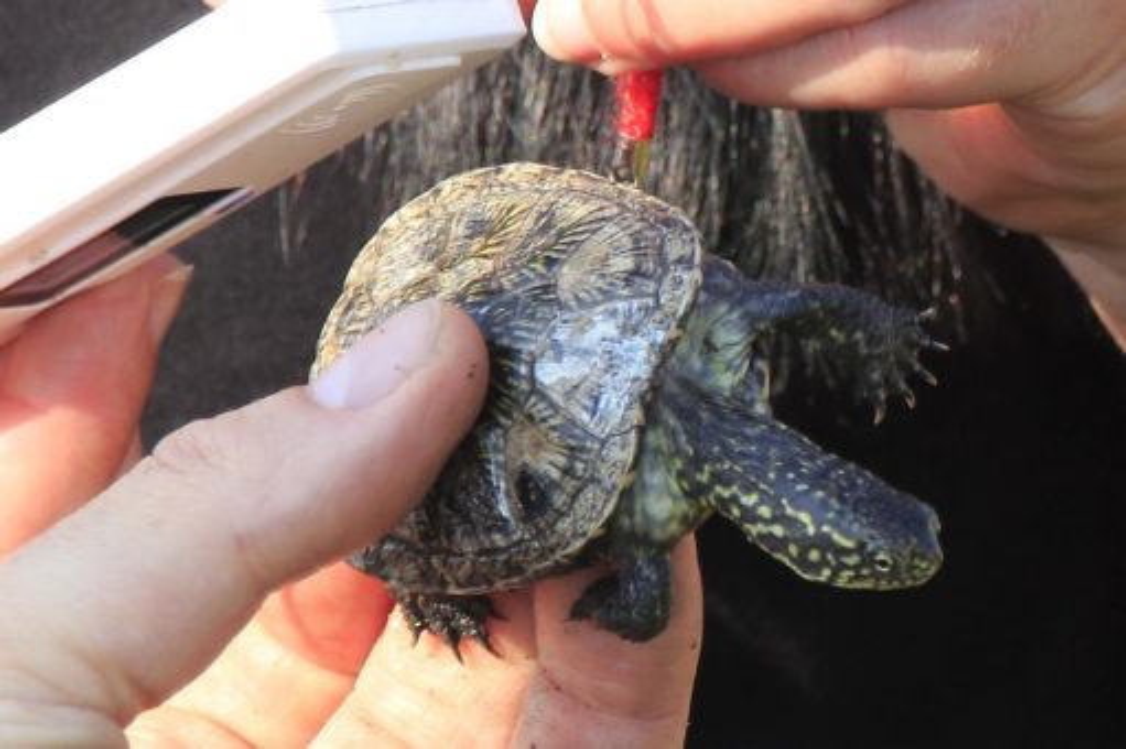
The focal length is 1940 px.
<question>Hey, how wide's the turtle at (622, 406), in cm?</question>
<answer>6.2 cm</answer>
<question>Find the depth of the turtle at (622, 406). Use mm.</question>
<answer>I'd say 237 mm.</answer>
